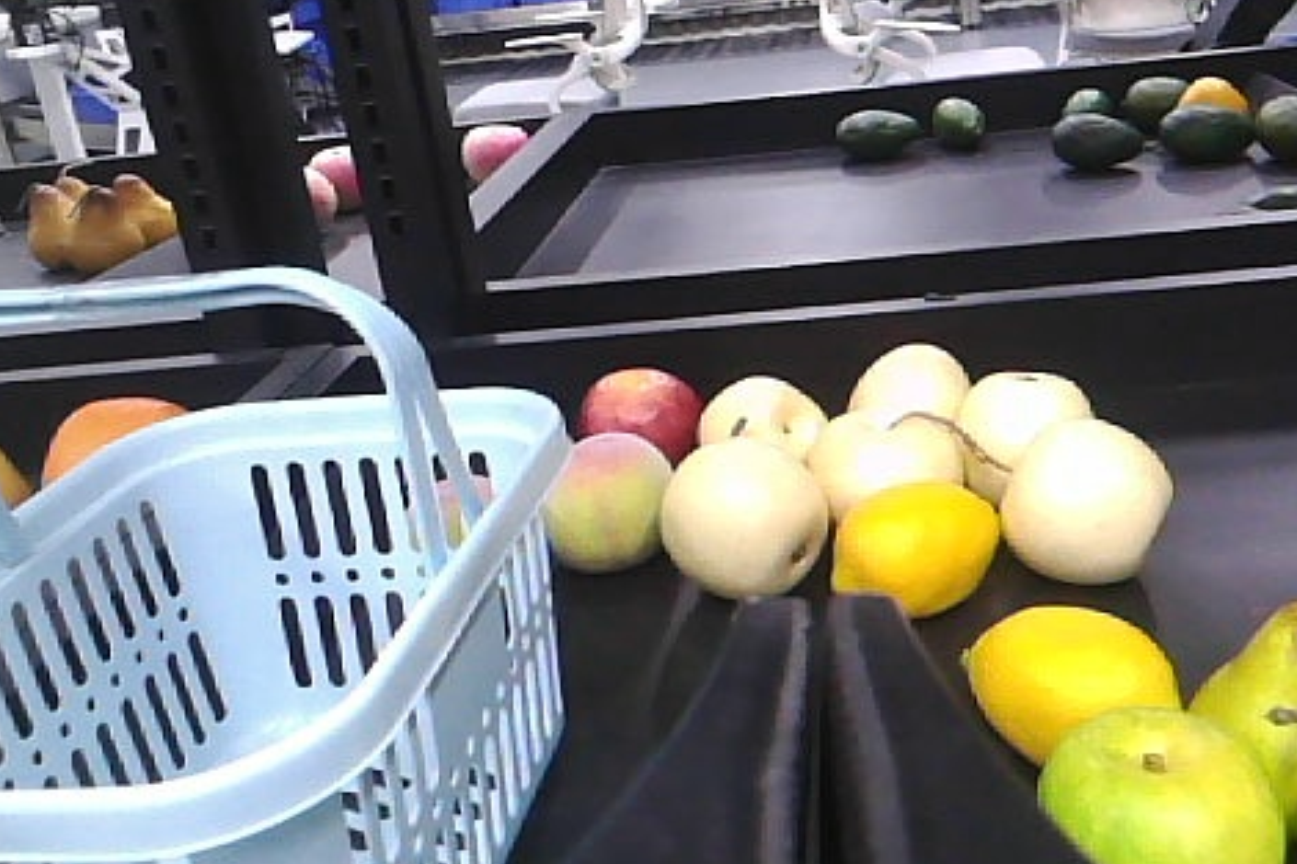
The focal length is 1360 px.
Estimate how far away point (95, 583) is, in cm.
54.1
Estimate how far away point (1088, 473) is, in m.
0.652
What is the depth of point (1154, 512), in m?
0.652
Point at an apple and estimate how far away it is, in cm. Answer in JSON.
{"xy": [743, 509], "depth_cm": 66.7}
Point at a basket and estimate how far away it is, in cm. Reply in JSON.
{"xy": [246, 716], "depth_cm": 62.3}
